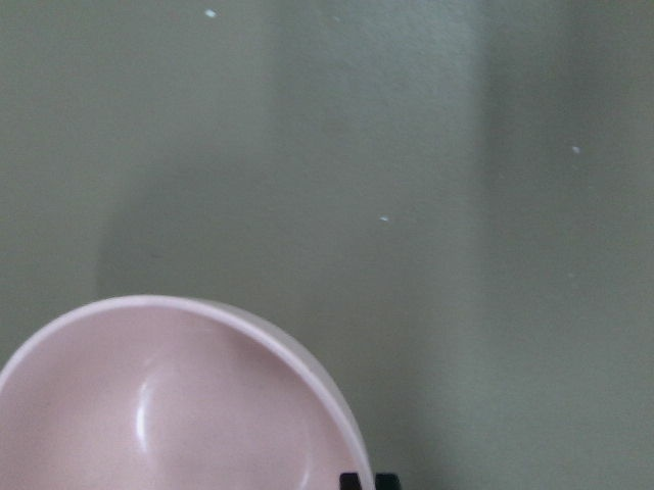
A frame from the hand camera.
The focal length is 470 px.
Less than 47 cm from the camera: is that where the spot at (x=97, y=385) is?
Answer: Yes
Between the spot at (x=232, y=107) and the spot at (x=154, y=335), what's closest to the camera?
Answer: The spot at (x=154, y=335)
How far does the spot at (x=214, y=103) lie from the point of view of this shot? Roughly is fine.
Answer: Roughly 25 cm
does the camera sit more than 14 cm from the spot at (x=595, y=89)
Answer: Yes
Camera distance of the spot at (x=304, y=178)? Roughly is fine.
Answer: Roughly 24 cm
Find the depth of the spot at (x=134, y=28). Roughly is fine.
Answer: Roughly 25 cm
